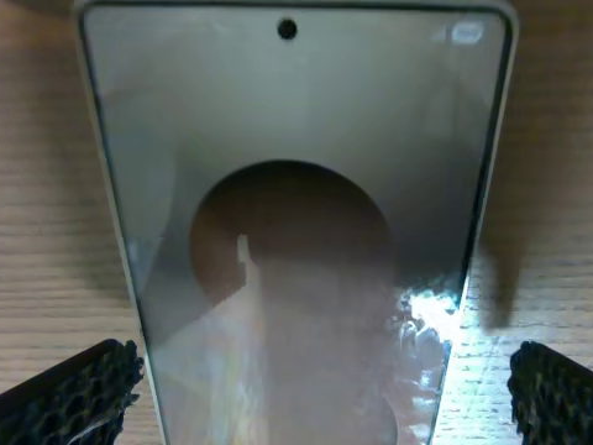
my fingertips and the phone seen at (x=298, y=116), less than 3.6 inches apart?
Yes
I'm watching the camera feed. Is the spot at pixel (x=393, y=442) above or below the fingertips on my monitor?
Below
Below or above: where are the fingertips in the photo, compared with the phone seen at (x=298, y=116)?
Below
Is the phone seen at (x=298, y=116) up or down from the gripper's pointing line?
Up
